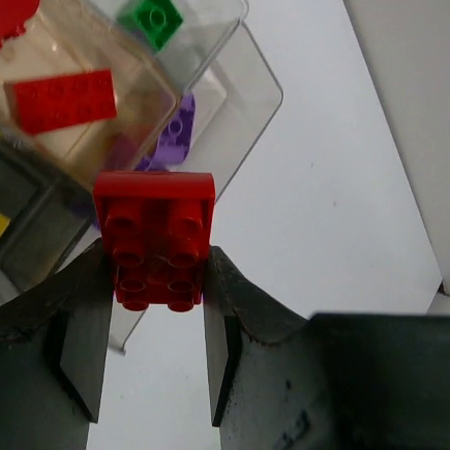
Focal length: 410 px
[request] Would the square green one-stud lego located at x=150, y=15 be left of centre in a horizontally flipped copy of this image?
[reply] no
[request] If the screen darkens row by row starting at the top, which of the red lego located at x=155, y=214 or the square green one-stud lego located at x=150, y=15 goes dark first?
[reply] the square green one-stud lego
